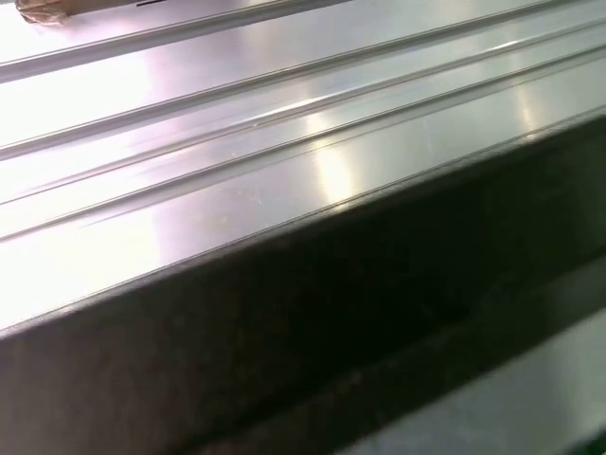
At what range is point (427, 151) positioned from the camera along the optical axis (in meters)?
0.215

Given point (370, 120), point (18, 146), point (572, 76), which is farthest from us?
point (572, 76)

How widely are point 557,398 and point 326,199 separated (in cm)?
15.6

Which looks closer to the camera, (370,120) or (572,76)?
(370,120)

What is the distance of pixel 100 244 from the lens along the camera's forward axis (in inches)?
6.94

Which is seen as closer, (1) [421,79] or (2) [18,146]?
(2) [18,146]

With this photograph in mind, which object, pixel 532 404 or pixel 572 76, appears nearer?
pixel 532 404

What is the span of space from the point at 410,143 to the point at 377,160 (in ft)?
0.077

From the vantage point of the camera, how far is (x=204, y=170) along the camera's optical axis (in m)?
0.190

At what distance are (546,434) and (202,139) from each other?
8.96 inches

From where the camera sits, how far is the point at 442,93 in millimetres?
223

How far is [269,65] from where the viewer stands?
0.656 feet

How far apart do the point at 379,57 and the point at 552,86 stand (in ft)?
0.392

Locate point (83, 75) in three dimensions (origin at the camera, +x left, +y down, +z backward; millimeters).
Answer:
(106, -77, -181)

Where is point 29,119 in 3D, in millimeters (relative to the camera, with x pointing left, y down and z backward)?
(127, -53, -173)

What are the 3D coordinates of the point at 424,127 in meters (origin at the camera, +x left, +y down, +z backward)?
(-0.072, -0.061, -0.218)

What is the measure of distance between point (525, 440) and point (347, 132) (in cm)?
18.1

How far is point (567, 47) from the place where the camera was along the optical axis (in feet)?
0.804

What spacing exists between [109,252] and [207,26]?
0.418ft

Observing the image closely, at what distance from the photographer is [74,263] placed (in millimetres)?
173

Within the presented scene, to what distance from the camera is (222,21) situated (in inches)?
7.83

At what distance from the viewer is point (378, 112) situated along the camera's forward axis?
0.213 m

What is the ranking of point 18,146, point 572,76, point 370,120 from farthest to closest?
point 572,76
point 370,120
point 18,146
